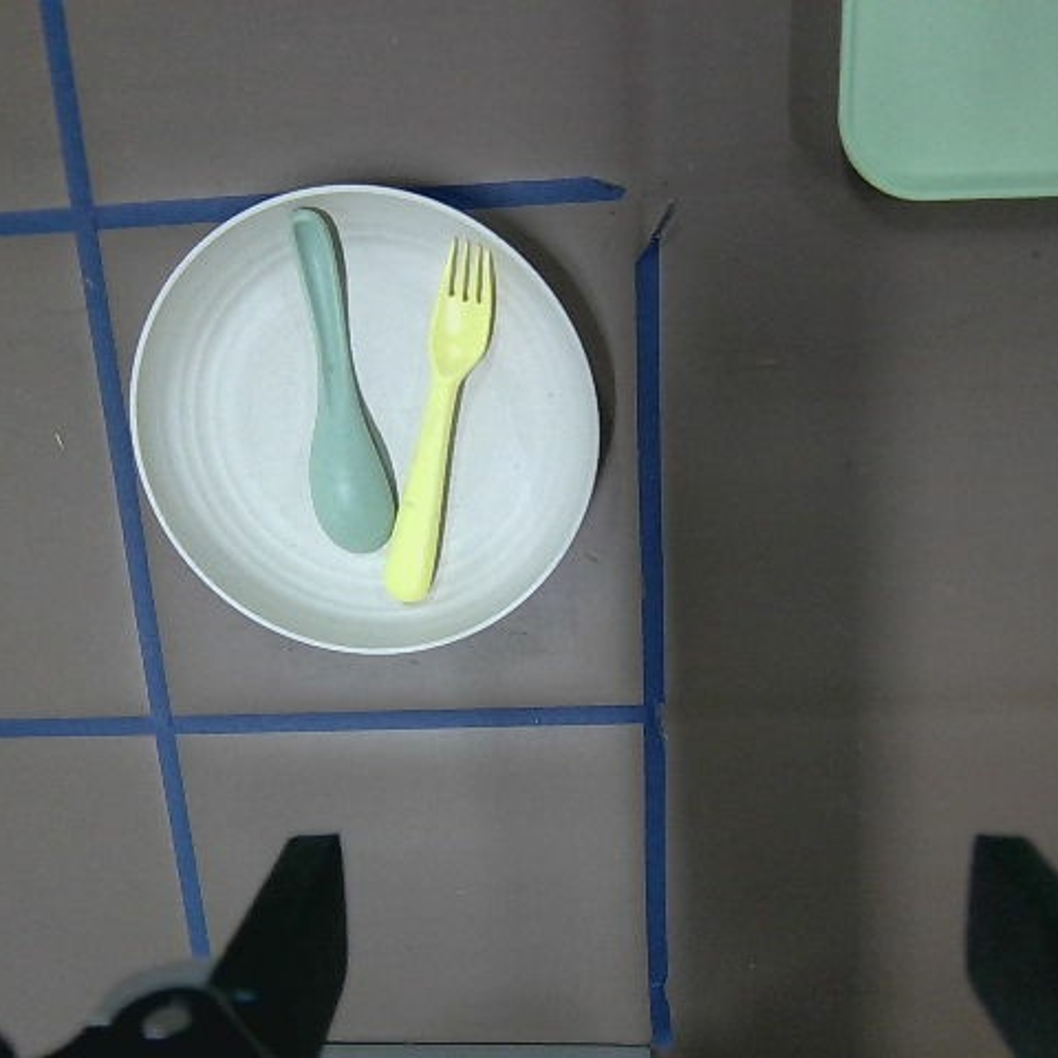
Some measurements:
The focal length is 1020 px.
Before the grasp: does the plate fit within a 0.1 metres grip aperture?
no
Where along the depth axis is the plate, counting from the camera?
approx. 0.460 metres
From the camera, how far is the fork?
approx. 0.449 metres
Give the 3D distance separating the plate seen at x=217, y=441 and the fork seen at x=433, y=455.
approx. 0.099 metres
